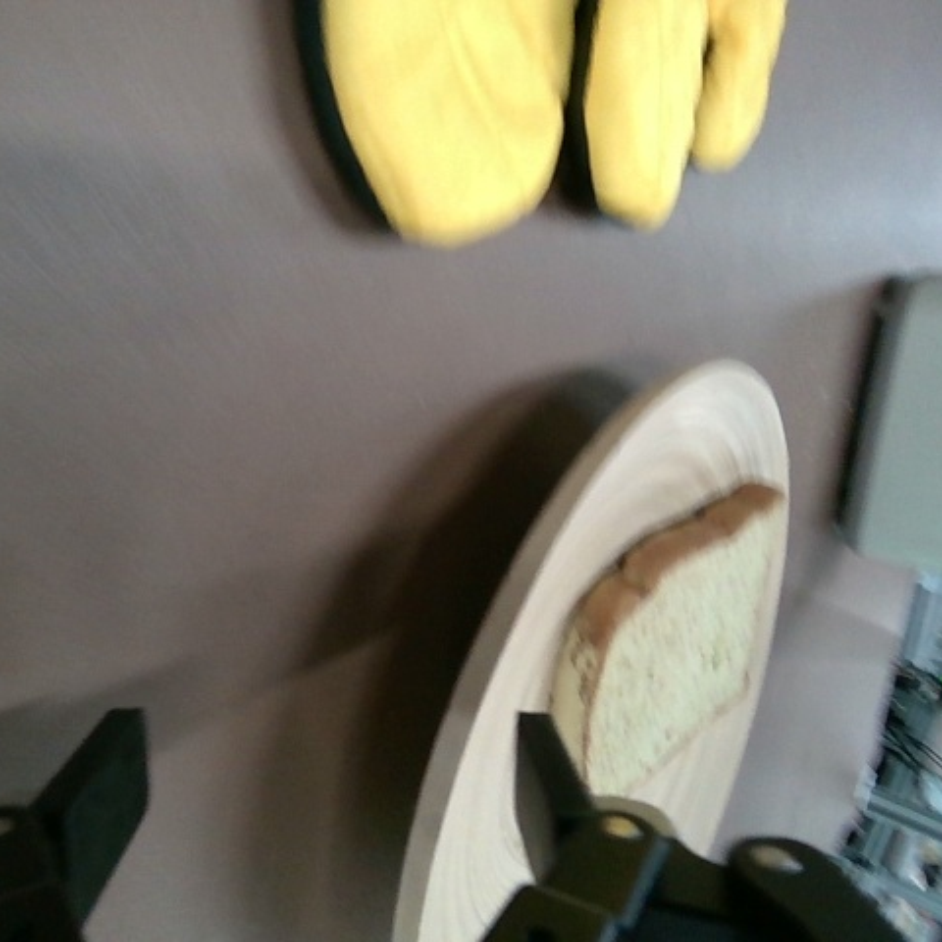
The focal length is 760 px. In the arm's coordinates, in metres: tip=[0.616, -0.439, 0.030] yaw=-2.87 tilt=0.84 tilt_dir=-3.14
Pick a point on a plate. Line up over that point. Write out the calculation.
Plate: pixel (685, 452)
Where the gripper would land: (237, 711)
Offset right in the picture ≈ 0.173 m
Offset up in the picture ≈ 0.036 m
Picture right, in the arm's axes = (cos(yaw), sin(yaw)) = (cos(-2.87), sin(-2.87)) = (-0.963, -0.268)
Picture up, in the arm's axes = (-sin(yaw), cos(yaw)) = (0.268, -0.963)
Move = offset right * picture right + offset up * picture up = 0.173 * (-0.963, -0.268) + 0.036 * (0.268, -0.963) = (-0.157, -0.081) m
New position = tip + move = (0.616, -0.439) + (-0.157, -0.081) = (0.459, -0.520) m
Length of the move = sqrt((-0.157)^2 + (-0.081)^2) = 0.177 m
Lined up already (within 0.02 m)? 0.177 >= 0.02, so no
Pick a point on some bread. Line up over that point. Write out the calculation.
Bread: pixel (685, 650)
Where the gripper would land: (237, 711)
Offset right in the picture ≈ 0.185 m
Offset up in the picture ≈ -0.047 m (as if seen from straight overhead; perspective puts the point's pixel above the landing spot)
Picture right, in the arm's axes = (cos(yaw), sin(yaw)) = (cos(-2.87), sin(-2.87)) = (-0.963, -0.268)
Picture up, in the arm's axes = (-sin(yaw), cos(yaw)) = (0.268, -0.963)
Move = offset right * picture right + offset up * picture up = 0.185 * (-0.963, -0.268) + (-0.047) * (0.268, -0.963) = (-0.191, -0.004) m
New position = tip + move = (0.616, -0.439) + (-0.191, -0.004) = (0.425, -0.443) m
Length of the move = sqrt((-0.191)^2 + (-0.004)^2) = 0.191 m
Lined up already (within 0.02 m)? 0.191 >= 0.02, so no
